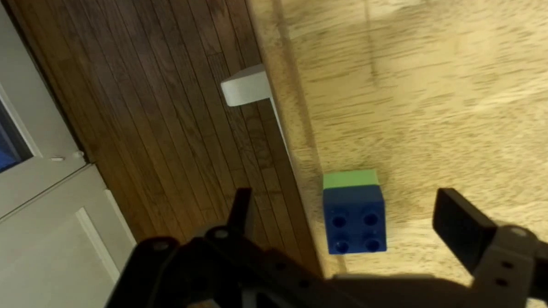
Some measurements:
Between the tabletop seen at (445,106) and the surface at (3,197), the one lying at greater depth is the surface at (3,197).
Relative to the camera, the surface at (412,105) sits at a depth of 19 centimetres.
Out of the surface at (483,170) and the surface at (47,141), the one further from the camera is the surface at (47,141).
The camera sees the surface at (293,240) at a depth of 139 centimetres.
